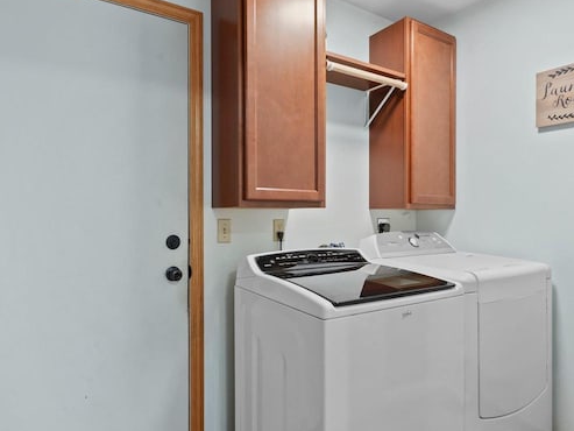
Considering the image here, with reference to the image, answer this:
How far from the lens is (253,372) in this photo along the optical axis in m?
1.65

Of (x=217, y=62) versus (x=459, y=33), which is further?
(x=459, y=33)

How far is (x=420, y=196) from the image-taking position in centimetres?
223

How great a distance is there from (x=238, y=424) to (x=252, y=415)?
179 millimetres

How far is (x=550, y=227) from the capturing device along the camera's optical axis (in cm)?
198

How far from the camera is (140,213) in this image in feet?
5.52

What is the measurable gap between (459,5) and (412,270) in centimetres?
170

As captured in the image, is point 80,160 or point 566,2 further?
point 566,2

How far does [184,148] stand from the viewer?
1.78 meters

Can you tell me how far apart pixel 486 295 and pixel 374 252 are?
2.12 ft

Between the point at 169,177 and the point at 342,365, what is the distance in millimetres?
1092

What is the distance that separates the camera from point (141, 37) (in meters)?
1.68

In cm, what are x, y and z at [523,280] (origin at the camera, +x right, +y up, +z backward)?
(109, -30, -175)

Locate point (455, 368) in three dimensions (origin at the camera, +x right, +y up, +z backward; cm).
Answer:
(67, -61, -150)

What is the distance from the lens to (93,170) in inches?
62.3

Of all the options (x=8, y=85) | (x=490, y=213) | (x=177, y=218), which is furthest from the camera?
(x=490, y=213)

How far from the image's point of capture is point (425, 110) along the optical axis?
7.47ft

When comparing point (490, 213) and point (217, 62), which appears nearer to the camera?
point (217, 62)

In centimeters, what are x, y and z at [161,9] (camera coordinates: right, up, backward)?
(-55, 90, -171)

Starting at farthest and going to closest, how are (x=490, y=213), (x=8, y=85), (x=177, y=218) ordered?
(x=490, y=213), (x=177, y=218), (x=8, y=85)

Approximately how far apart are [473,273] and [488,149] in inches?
39.0

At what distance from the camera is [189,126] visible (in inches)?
70.4

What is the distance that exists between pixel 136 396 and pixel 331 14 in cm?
222
